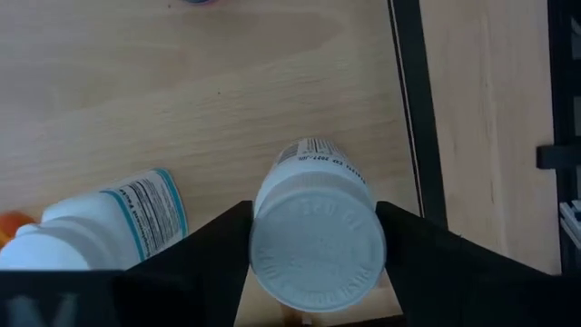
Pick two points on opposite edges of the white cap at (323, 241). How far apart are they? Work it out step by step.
True span ≈ 4.0 cm
Edges: (251, 241), (384, 241)
Span in the image = 384 - 251 = 133 px
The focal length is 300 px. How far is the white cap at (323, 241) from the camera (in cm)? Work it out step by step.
Distance from the camera = focal length * true span / span in the image = 300 * 4.0 / 133 = 9.0 cm
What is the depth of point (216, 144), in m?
0.182
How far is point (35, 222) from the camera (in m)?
0.197
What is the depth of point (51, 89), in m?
0.181
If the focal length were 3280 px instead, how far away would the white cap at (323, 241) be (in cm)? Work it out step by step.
Distance from the camera = focal length * true span / span in the image = 3280 * 4.0 / 133 = 98.6 cm
